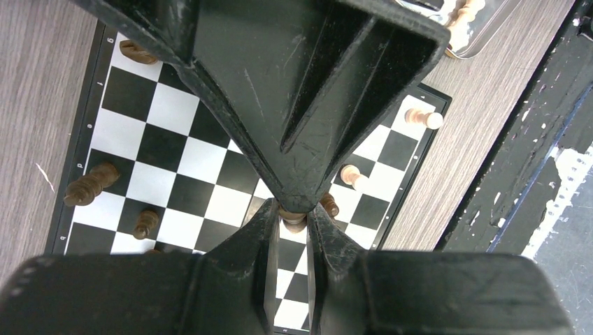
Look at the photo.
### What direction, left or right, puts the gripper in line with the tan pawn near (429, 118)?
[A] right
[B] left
[A]

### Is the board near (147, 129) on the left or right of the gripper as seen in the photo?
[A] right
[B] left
[B]

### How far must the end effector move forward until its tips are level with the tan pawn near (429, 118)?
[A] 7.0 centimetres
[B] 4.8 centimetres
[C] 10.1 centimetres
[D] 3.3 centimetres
[C]

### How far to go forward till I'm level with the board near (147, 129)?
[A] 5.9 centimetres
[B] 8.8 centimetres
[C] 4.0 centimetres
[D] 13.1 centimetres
[B]

